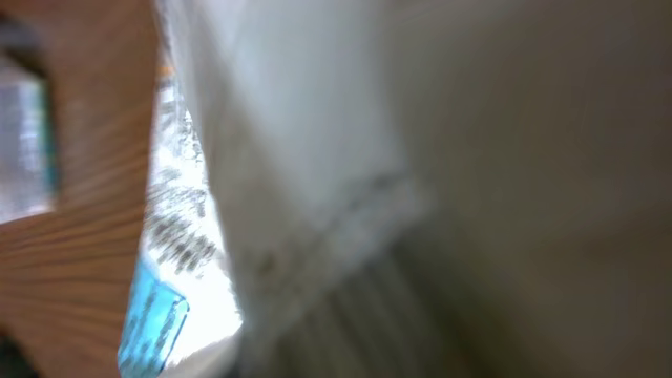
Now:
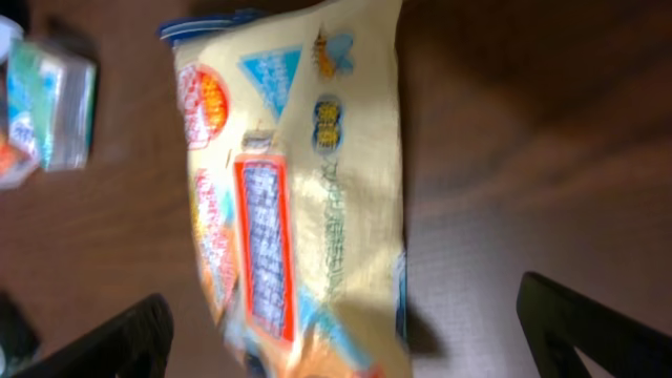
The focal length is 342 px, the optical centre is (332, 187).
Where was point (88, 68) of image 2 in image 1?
[27, 82]
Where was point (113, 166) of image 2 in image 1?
[86, 211]
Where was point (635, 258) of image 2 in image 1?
out of view
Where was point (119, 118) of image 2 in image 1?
[83, 149]
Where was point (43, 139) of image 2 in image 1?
out of view
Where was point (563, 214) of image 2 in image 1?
out of view
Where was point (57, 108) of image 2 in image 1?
out of view
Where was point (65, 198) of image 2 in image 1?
[41, 241]
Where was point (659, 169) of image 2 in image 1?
out of view
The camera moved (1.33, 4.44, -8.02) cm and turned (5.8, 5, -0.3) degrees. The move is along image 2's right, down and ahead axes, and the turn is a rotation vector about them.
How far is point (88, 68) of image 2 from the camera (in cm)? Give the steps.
Same point in image 1: (27, 82)
Lens distortion: small
Without the rotation = (27, 82) rotated by (-5.8, -5, 0.3) degrees = (-21, 110)
Disparity in x = -21 - 88 = -109 px
Pixels from centre = -21 - 332 = -353 px
Depth = (focal length * move right - pixels from centre * move ahead) / disparity = (342 * 1.33 - (-353) * (-8.02)) / (-109) = (454.86 - 2831.06) / (-109) = -2376.2 / (-109) = 21.8 cm
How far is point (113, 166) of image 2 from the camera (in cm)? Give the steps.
Same point in image 1: (86, 211)
Lens distortion: small
Without the rotation = (86, 211) rotated by (-5.8, -5, 0.3) degrees = (34, 248)
Disparity in y = 248 - 166 = 82 px
Pixels from centre = 248 - 187 = 61 px
Depth = (focal length * move down - pixels from centre * move ahead) / disparity = (342 * 4.44 - 61 * (-8.02)) / 82 = (1518.48 - (-489.22)) / 82 = 2007.7 / 82 = 24.5 cm
